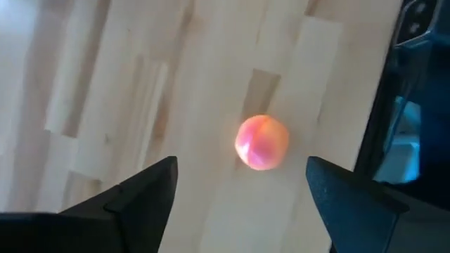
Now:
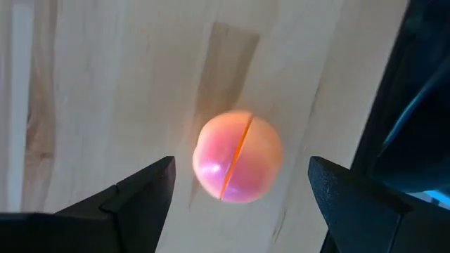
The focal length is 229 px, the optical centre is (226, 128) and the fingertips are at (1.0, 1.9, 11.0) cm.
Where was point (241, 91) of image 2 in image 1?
[269, 106]
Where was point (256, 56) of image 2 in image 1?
[279, 86]
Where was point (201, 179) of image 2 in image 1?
[239, 154]
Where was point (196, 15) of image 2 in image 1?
[244, 64]
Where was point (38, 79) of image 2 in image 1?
[164, 95]
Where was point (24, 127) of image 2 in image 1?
[153, 119]
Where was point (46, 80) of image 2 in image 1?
[168, 96]
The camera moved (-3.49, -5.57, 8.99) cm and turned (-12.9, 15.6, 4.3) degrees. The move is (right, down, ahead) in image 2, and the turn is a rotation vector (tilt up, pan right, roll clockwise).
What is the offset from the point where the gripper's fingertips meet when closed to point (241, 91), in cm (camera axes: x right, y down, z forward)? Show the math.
In image 1: (269, 106)
Lens distortion: small
Without the rotation = (269, 106) rotated by (12.9, -15.6, -4.3) degrees = (203, 51)
Disparity in y = 51 - 91 = -40 px
Pixels from centre = 51 - 128 = -77 px
Depth = (focal length * move down - pixels from centre * move ahead) / disparity = (229 * (-5.57) - (-77) * 8.99) / (-40) = (-1275.53 - (-692.23)) / (-40) = -583.3 / (-40) = 14.6 cm
Right of the camera = (x - centre x) * depth / focal length = (241 - 226) * 14.6 / 229 = 1.0 cm
Down from the camera = (y - centre y) * depth / focal length = (91 - 128) * 14.6 / 229 = -2.4 cm
Offset = (right, down, depth) - fingertips = (1.0, -2.4, 14.6) - (1.0, 1.9, 11.0) = (0.0, -4.3, 3.6) cm
Between the fingers? no
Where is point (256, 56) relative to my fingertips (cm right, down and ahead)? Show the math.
In image 1: (279, 86)
Lens distortion: small
Without the rotation = (279, 86) rotated by (12.9, -15.6, -4.3) degrees = (212, 29)
Disparity in x = 212 - 256 = -44 px
Pixels from centre = 212 - 226 = -14 px
Depth = (focal length * move right - pixels from centre * move ahead) / disparity = (229 * (-3.49) - (-14) * 8.99) / (-44) = (-799.21 - (-125.86)) / (-44) = -673.35 / (-44) = 15.3 cm
Right of the camera = (x - centre x) * depth / focal length = (256 - 226) * 15.3 / 229 = 2.0 cm
Down from the camera = (y - centre y) * depth / focal length = (56 - 128) * 15.3 / 229 = -4.8 cm
Offset = (right, down, depth) - fingertips = (2.0, -4.8, 15.3) - (1.0, 1.9, 11.0) = (1.0, -6.7, 4.3) cm
Between the fingers? no
